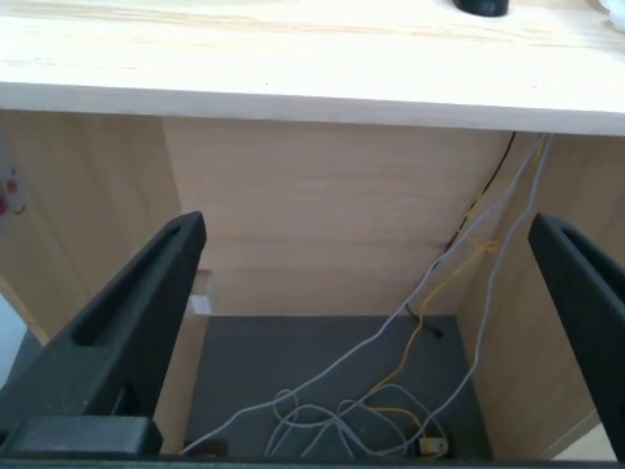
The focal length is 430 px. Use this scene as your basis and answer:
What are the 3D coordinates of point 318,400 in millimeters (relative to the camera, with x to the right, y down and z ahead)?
(14, 399, 1021)

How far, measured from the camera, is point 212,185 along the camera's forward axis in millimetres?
841

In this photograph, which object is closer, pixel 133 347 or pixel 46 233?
pixel 133 347

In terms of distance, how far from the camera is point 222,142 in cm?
77.5

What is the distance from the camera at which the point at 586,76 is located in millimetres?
308

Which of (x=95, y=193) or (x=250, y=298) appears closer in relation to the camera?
(x=95, y=193)

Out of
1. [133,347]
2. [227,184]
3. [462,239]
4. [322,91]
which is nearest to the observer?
[133,347]

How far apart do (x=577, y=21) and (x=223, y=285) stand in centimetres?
89.1

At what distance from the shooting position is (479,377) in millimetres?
1033

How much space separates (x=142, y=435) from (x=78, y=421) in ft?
0.033

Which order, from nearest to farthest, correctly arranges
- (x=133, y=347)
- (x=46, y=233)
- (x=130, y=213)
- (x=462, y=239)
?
(x=133, y=347)
(x=46, y=233)
(x=130, y=213)
(x=462, y=239)

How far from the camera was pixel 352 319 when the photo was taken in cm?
115.2

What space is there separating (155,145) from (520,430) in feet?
2.932

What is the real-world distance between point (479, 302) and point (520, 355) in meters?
0.191

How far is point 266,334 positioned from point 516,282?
0.624 m

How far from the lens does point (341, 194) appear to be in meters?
0.868

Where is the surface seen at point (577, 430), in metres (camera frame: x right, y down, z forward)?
(0.443, 0.328, 0.683)

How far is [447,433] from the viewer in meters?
0.986

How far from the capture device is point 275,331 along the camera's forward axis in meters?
1.131

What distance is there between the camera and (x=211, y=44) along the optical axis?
297mm

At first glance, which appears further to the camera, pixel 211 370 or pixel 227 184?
pixel 211 370

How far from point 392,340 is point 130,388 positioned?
3.567 feet

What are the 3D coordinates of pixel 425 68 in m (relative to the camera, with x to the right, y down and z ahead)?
(0.079, -0.116, 0.296)
